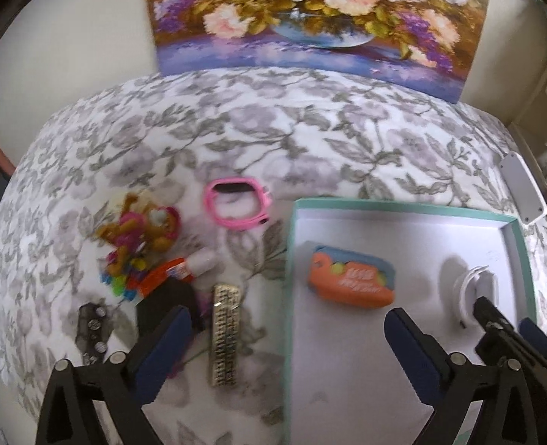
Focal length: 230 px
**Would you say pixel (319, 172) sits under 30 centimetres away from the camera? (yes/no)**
Yes.

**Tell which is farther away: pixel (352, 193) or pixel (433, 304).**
Pixel (352, 193).

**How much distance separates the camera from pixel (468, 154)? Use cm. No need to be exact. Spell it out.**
Twenty-five centimetres.

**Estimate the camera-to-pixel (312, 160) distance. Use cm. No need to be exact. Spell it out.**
Twenty-four centimetres.

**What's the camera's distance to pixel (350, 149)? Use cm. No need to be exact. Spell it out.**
Twenty-five centimetres.

